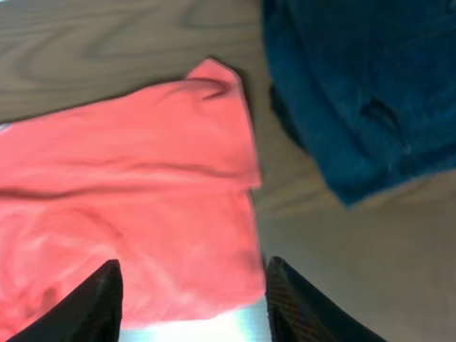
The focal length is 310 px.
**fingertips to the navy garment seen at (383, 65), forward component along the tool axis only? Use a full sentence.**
Along the tool axis, the navy garment seen at (383, 65) sits beyond the tool tip by 20.1 centimetres.

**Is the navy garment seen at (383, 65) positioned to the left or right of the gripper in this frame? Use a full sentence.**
Measured against the claw, the navy garment seen at (383, 65) lies right.

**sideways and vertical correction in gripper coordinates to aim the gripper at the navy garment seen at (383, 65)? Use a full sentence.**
To line the gripper up with the navy garment seen at (383, 65) in its own frame, it should move 16.1 centimetres right and 4.4 centimetres up.

